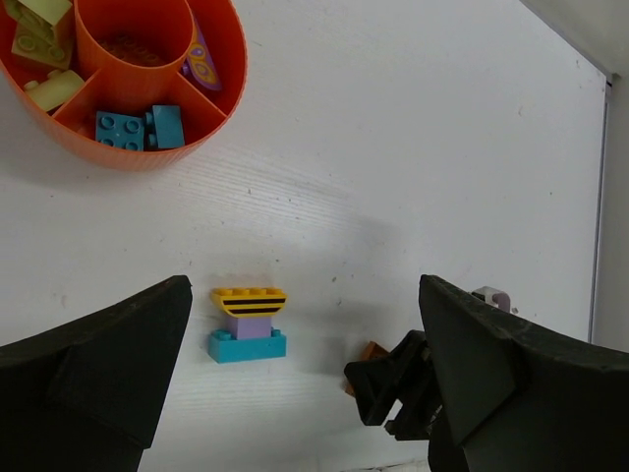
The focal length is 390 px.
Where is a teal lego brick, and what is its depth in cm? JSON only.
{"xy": [226, 349], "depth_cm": 32.7}
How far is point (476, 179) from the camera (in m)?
0.54
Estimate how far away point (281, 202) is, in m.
0.39
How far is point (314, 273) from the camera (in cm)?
40.7
